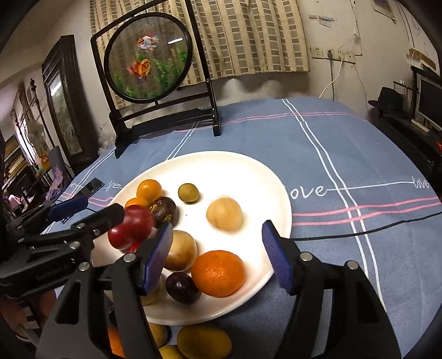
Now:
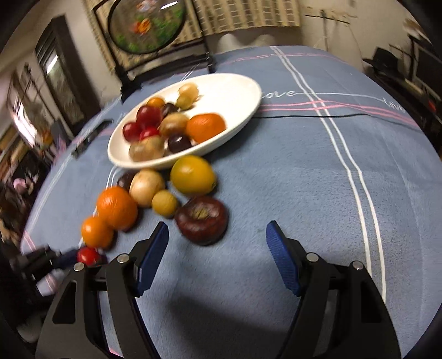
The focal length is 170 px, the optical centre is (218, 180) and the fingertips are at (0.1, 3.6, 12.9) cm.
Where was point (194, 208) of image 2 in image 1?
out of view
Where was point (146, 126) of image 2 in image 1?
[135, 241]
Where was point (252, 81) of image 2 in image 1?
[272, 172]
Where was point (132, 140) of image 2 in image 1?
[120, 248]
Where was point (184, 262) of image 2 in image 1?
out of view
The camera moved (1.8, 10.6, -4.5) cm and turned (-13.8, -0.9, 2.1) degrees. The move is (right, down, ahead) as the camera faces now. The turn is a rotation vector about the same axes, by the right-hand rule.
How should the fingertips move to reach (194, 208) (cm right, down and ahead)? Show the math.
In image 1: out of view, so can't triangulate
Depth ~ 13.5 cm
Right of the camera = (x - centre x) * depth / focal length = (194 - 218) * 13.5 / 170 = -1.9 cm
Down from the camera = (y - centre y) * depth / focal length = (208 - 180) * 13.5 / 170 = 2.2 cm
From the fingertips = (right, down, depth) - fingertips = (-1.9, 2.2, 13.5) - (0.1, 3.6, 12.9) = (-2.0, -1.4, 0.6) cm
Between the fingers? maybe
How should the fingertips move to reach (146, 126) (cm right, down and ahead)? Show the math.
In image 1: (135, 241)
Lens distortion: too large to triangulate
Depth ~ 22.3 cm
Right of the camera ~ -10.5 cm
Down from the camera ~ -7.8 cm
From the fingertips = (right, down, depth) - fingertips = (-10.5, -7.8, 22.3) - (0.1, 3.6, 12.9) = (-10.6, -11.4, 9.4) cm
Between the fingers? no
